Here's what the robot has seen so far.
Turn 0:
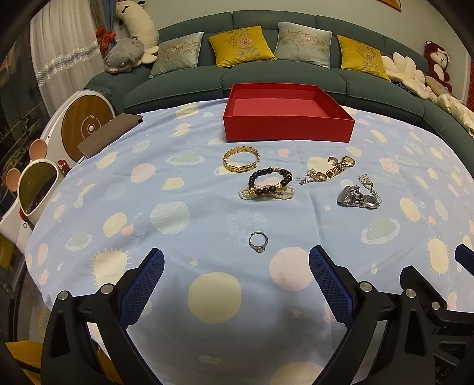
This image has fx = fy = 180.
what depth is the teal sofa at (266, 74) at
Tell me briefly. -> About 81.8 centimetres from the camera.
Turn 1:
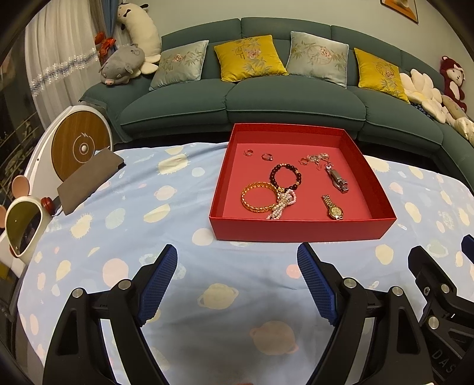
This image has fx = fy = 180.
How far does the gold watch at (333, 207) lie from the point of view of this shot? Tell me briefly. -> It's about 24.3 centimetres away.
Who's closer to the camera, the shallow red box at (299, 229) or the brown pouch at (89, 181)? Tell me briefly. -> The shallow red box, I think.
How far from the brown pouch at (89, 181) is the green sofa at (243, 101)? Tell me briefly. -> ~71.3 centimetres
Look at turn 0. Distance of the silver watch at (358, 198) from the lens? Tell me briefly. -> 20.5 centimetres, roughly.
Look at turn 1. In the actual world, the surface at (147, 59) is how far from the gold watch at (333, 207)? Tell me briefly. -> Approximately 160.7 centimetres.
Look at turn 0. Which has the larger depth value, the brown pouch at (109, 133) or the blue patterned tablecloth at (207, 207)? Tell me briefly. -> The brown pouch is more distant.
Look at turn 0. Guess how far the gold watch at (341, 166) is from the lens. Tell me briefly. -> Around 25.2 centimetres.
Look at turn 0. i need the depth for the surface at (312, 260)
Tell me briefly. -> Estimated at 10.6 centimetres.
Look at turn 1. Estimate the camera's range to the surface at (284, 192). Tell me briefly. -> It's roughly 27.7 centimetres from the lens.
